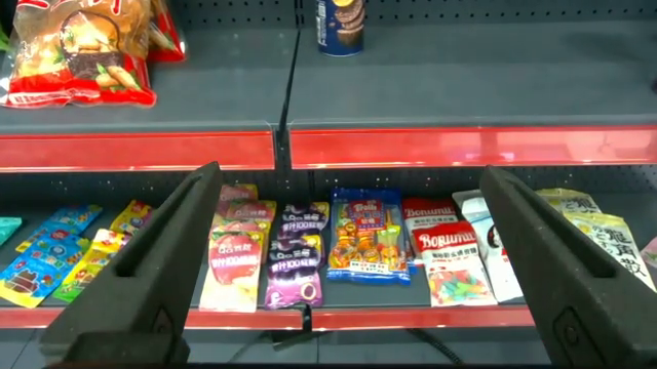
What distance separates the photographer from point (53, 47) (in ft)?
1.230

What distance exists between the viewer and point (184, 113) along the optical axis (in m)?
0.364

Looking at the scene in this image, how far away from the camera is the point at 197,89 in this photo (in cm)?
40.7

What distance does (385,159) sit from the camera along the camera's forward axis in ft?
1.127

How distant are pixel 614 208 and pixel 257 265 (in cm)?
82.5

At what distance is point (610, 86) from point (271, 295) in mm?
590

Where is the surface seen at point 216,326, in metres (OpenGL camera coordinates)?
(-0.215, -0.256, -0.639)

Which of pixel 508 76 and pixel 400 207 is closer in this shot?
pixel 508 76

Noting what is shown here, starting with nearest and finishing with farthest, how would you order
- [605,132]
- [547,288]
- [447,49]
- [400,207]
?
[547,288] → [605,132] → [447,49] → [400,207]

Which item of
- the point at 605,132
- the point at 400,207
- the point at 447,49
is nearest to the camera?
the point at 605,132

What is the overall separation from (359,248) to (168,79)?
0.446 meters

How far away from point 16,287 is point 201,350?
0.453 m

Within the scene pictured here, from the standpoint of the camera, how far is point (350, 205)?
2.445 feet

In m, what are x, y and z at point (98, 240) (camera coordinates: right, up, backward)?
(-0.505, -0.106, -0.733)

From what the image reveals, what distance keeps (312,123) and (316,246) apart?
402 mm

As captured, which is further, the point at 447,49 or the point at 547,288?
the point at 447,49

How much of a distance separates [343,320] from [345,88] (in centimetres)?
43.1

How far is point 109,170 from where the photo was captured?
36.3 cm

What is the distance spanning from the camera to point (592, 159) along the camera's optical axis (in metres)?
0.347

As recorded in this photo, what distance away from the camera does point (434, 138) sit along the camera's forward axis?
0.337 metres

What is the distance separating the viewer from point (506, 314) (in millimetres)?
637

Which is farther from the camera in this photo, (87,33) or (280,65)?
(280,65)

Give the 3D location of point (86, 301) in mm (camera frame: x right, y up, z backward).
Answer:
(-53, -24, -73)
